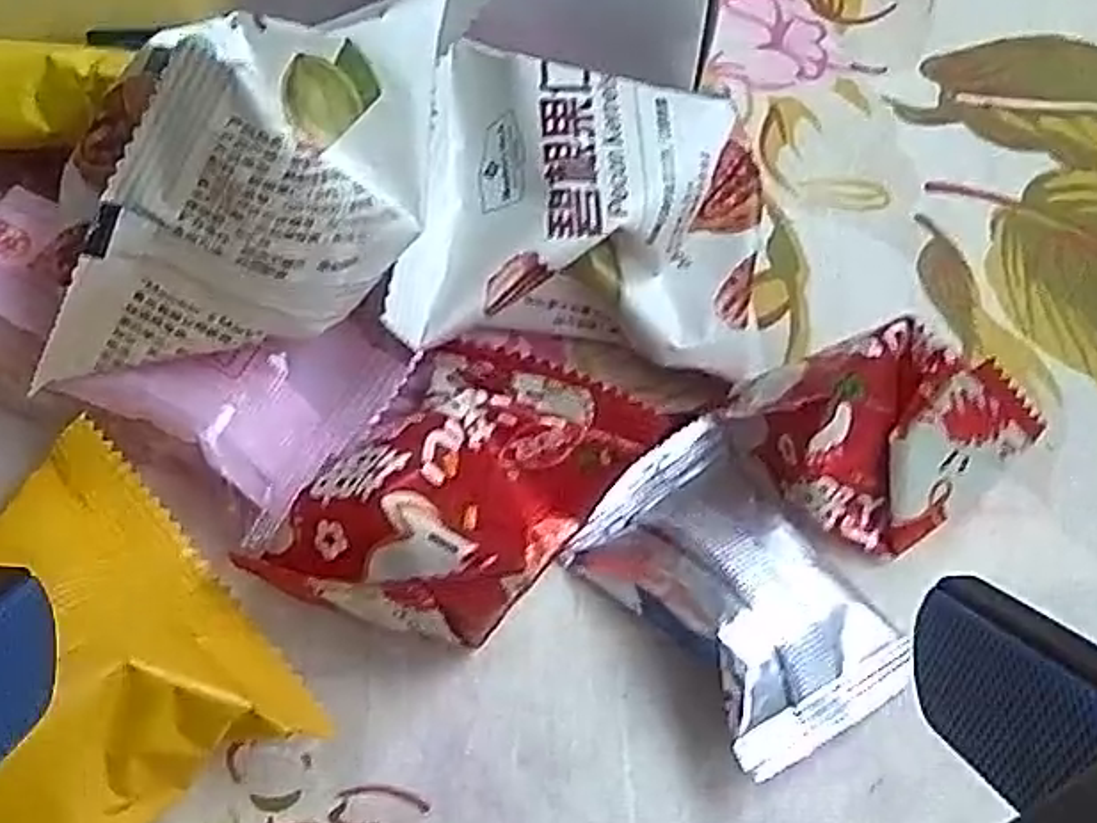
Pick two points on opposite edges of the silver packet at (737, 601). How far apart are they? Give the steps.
True size ≈ 2.9 cm
Opposite edges: (683, 647), (813, 539)
Size in the image = √((813 − 683)² + (647 − 539)²) = 169 px
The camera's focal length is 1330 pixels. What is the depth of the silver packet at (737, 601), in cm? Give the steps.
Depth = focal length × true size ÷ size in the image = 1330 × 2.9 ÷ 169 = 22.8 cm
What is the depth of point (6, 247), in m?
0.24
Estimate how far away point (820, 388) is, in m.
0.22
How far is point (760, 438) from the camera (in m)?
0.23
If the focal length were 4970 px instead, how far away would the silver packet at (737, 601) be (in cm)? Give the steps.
Depth = focal length × true size ÷ size in the image = 4970 × 2.9 ÷ 169 = 85.3 cm
